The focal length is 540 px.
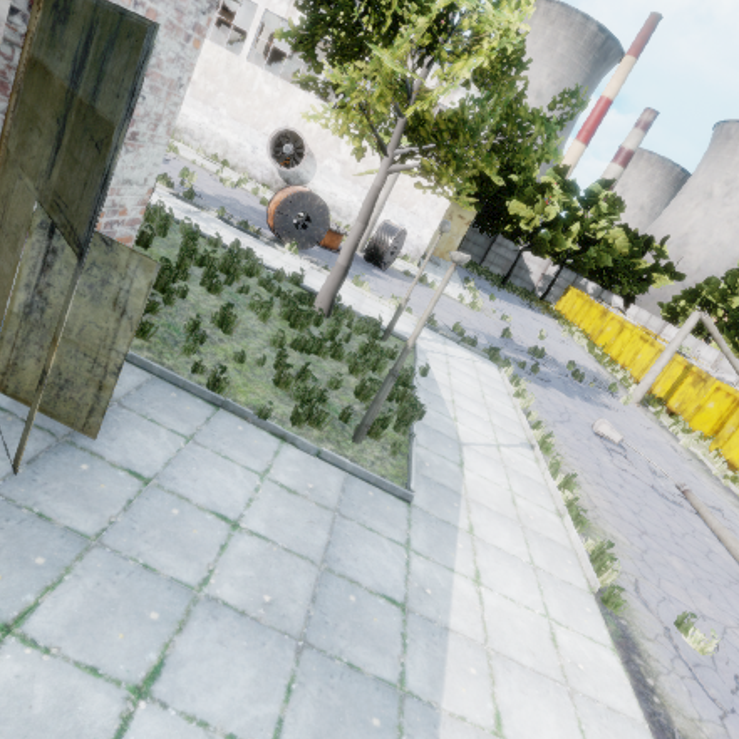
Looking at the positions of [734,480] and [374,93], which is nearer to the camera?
[374,93]

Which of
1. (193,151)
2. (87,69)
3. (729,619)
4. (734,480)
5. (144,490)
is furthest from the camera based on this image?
(193,151)

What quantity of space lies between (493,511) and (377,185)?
775 centimetres

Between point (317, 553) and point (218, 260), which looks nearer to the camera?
point (317, 553)

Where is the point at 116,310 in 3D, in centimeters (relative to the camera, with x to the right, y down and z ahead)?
(-240, -56, 506)

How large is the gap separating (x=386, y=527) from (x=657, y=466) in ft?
38.6

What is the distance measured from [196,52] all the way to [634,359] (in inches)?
1172

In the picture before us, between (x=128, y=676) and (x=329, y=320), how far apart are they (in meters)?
10.3

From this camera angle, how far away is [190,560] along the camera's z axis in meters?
4.98

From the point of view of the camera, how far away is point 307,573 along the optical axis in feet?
18.2

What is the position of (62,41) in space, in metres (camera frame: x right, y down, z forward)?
(-2.69, -2.88, 4.61)

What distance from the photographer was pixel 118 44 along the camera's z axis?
3875mm

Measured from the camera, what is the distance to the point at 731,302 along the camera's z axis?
42183 millimetres

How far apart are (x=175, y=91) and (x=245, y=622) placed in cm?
766

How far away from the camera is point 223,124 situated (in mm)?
28581

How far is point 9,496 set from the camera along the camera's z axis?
4651 mm

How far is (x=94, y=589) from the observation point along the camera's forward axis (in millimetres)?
4298

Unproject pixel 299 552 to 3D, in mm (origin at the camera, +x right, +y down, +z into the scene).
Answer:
(-748, 1939, 5763)

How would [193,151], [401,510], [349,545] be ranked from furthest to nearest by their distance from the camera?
[193,151]
[401,510]
[349,545]

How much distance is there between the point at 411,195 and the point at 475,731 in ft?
89.0

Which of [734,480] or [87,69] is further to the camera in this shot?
[734,480]

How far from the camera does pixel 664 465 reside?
1664cm

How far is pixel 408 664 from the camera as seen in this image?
16.9 feet
